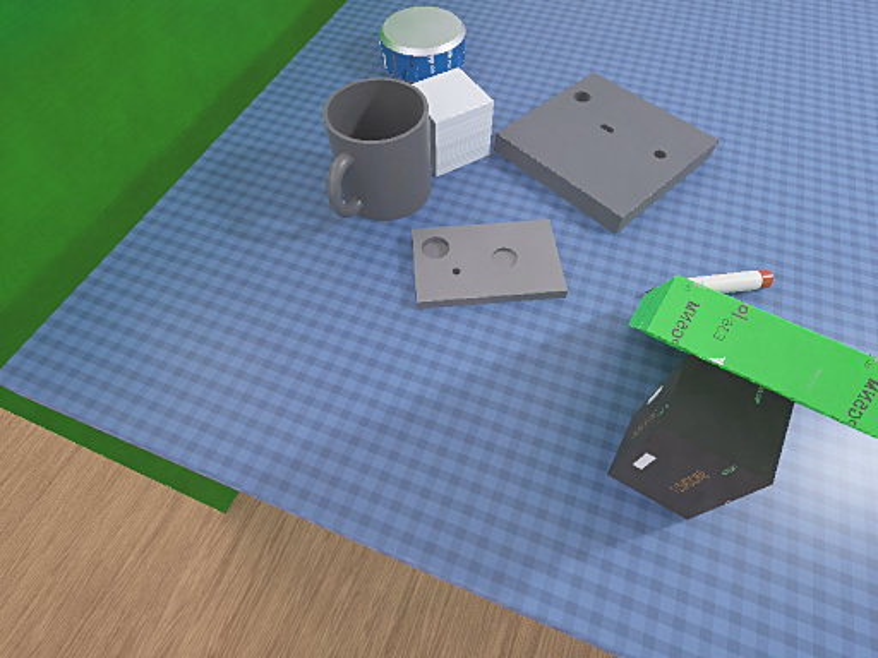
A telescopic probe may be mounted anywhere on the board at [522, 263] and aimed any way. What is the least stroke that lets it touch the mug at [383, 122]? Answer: ~0.8 in
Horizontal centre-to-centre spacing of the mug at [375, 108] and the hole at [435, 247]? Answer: ~3.3 in
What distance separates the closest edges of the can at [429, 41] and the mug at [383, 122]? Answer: ~4.2 in
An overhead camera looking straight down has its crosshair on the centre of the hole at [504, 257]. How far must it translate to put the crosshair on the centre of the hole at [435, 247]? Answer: ~2.1 in
